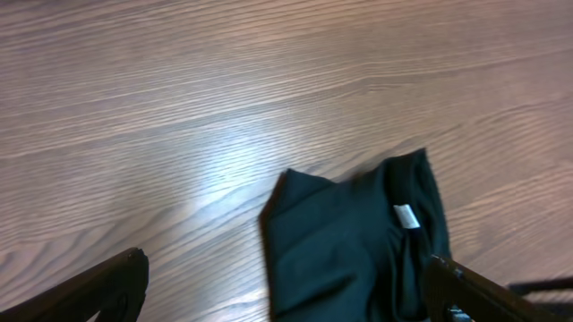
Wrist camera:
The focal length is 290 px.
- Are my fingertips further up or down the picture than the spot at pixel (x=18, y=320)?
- Up
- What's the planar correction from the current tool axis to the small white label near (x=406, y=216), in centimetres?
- Right 13.5 centimetres / down 12.8 centimetres
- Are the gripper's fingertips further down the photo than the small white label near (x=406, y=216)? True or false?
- True
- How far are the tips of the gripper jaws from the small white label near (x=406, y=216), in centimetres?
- 27.2 centimetres
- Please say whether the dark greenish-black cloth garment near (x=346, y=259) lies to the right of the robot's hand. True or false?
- True
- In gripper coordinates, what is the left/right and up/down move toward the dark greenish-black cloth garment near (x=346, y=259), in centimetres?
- Right 7.1 centimetres / down 18.4 centimetres
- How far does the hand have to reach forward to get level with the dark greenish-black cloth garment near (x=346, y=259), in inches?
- 7.4 inches
